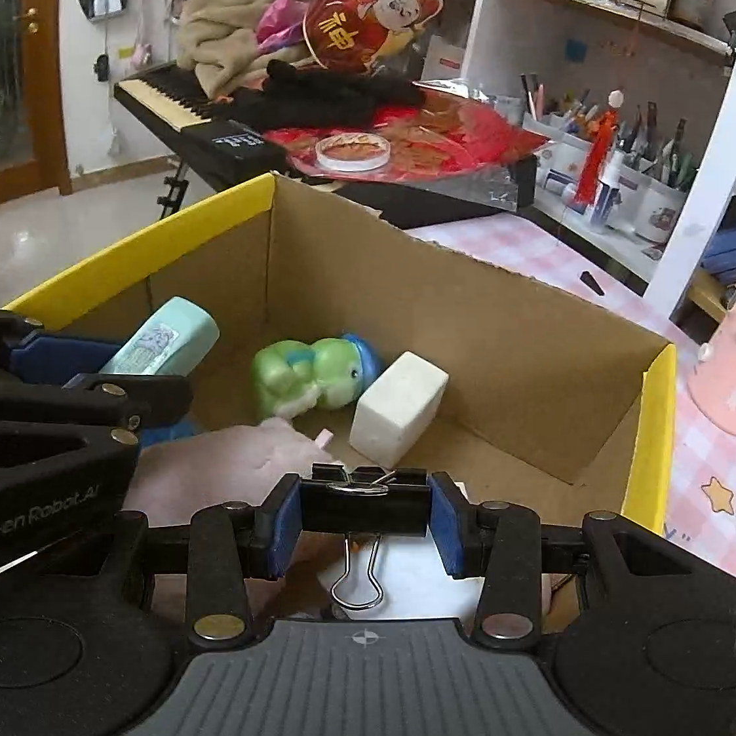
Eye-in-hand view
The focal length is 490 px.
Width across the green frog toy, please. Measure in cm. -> approx. 3.6 centimetres
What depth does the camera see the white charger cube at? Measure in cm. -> approx. 24.6 centimetres
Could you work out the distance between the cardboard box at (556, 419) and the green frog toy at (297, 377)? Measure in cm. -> approx. 13.9 centimetres
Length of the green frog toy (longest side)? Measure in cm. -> approx. 7.0 centimetres
